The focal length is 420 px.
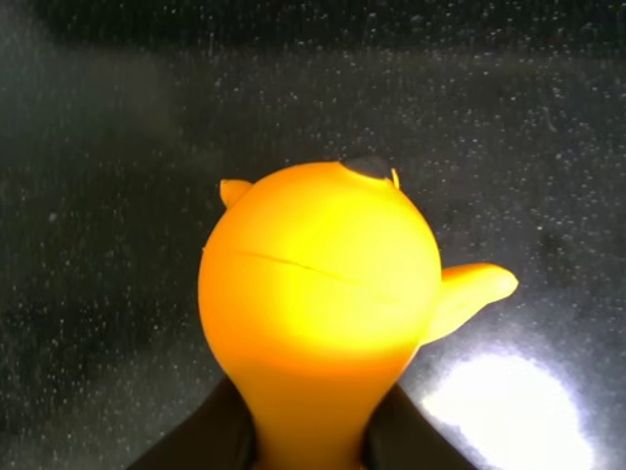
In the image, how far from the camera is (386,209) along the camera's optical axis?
75mm

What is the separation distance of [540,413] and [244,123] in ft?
0.637

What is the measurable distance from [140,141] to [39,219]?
0.220 ft

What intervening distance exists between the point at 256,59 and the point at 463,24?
4.03 inches

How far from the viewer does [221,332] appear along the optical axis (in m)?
0.072

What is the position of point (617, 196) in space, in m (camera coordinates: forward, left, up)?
(0.201, -0.139, 0.018)

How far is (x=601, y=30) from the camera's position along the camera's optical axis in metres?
0.205

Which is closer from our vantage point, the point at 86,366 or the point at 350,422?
the point at 350,422

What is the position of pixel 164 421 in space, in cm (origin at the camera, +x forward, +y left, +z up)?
(20.2, 7.3, -9.1)

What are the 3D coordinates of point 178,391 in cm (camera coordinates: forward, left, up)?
(20.2, 6.6, -7.6)

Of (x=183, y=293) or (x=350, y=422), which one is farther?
(x=183, y=293)

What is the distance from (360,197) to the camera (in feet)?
0.245

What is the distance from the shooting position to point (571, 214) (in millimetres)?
202

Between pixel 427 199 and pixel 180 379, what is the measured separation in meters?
0.148

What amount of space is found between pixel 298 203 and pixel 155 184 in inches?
6.21

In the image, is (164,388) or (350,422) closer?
(350,422)

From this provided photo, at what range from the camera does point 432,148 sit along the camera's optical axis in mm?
206

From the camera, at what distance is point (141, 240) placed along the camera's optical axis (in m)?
0.208

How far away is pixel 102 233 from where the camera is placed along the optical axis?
0.209 m

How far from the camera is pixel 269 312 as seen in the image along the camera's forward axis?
68 millimetres

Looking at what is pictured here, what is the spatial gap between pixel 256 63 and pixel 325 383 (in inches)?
7.24
